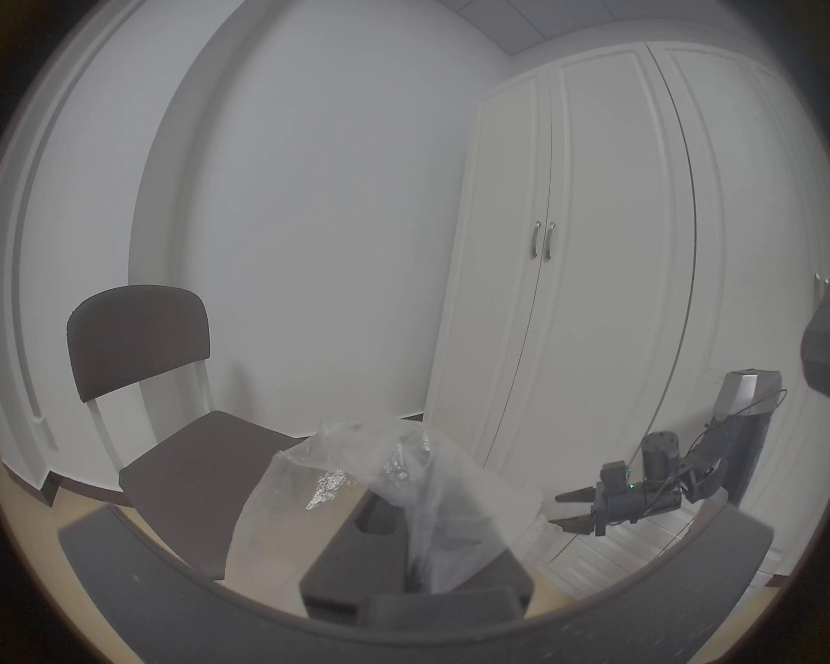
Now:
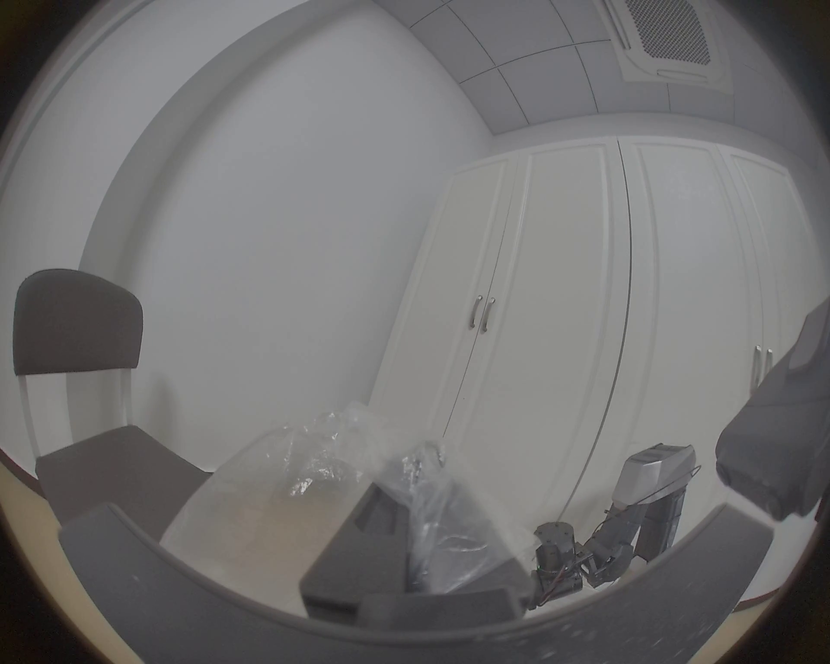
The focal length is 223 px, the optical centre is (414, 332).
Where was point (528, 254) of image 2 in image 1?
[582, 171]
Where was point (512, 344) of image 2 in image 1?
[579, 269]
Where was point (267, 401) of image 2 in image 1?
[339, 362]
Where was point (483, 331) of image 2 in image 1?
[546, 259]
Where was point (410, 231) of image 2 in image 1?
[447, 170]
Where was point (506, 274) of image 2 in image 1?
[563, 195]
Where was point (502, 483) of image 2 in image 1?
[580, 416]
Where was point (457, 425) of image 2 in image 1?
[530, 359]
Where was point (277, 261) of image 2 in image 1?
[322, 227]
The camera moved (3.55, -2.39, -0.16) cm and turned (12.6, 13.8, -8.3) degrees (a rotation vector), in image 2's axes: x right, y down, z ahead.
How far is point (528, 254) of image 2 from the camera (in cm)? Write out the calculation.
In image 1: (582, 171)
Lens distortion: too large to triangulate
Depth ≈ 62.0 cm
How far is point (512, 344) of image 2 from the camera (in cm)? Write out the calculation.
In image 1: (579, 269)
Lens distortion: too large to triangulate
Depth ≈ 59.6 cm
